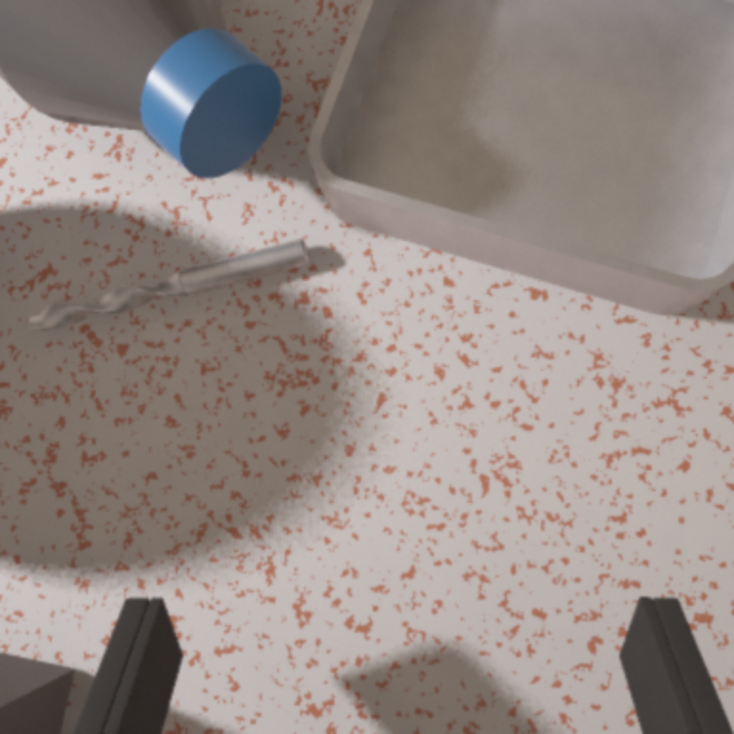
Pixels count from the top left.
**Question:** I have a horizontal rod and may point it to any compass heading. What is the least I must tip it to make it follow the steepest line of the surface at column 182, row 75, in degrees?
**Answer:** Approx. 9°.

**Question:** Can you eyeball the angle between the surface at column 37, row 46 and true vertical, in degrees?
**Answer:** Approx. 33°.

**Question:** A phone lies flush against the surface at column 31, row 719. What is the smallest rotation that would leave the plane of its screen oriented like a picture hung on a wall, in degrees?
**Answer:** Approx. 0°.

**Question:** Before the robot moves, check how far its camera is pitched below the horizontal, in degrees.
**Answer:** Approx. 78°.

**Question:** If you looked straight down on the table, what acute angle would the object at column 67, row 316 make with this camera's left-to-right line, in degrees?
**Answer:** Approx. 13°.

